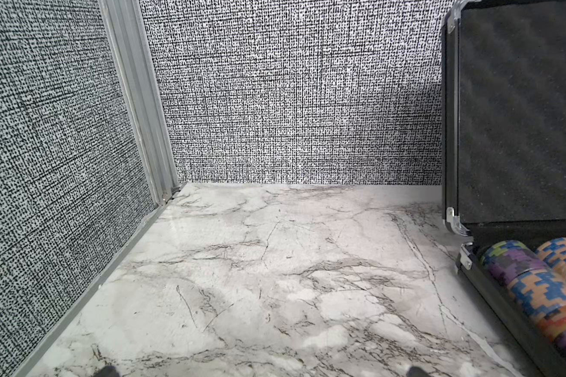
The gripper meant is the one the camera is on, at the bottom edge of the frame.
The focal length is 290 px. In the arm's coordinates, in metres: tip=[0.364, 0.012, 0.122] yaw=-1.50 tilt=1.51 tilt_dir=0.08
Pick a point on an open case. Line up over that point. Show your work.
Open case: pixel (548, 109)
Spot straight below the gripper: below the picture
Error right in the picture ~ 0.271 m
Error up in the picture ~ 0.212 m
Picture right, in the arm's axes = (cos(yaw), sin(yaw)) = (cos(-1.50), sin(-1.50)) = (0.071, -0.997)
Picture up, in the arm's axes = (-sin(yaw), cos(yaw)) = (0.997, 0.071)
Move = error right * picture right + error up * picture up = 0.271 * (0.071, -0.997) + 0.212 * (0.997, 0.071) = (0.231, -0.255) m
Target = tip + move = (0.364, 0.012) + (0.231, -0.255) = (0.595, -0.243) m
Distance to move = sqrt(0.231**2 + (-0.255)**2) = 0.344 m
Lined up before moving (within 0.02 m)? 0.344 >= 0.02, so no
